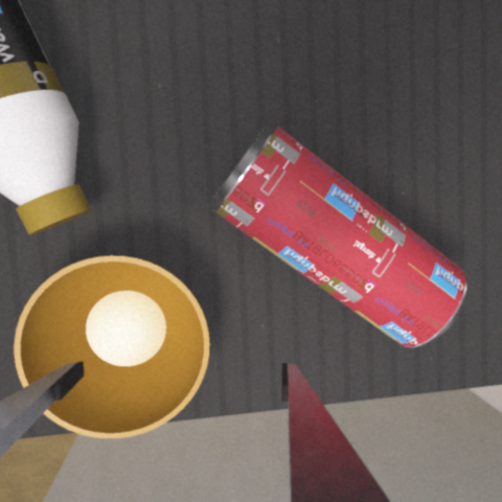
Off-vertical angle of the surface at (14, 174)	59 degrees
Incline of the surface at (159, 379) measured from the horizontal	53 degrees
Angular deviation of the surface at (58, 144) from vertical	33 degrees
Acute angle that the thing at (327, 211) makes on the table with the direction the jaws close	36 degrees
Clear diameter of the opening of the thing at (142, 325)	8.3 cm
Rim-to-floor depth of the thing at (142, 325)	3.8 cm
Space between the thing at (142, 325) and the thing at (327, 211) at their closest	3.7 cm
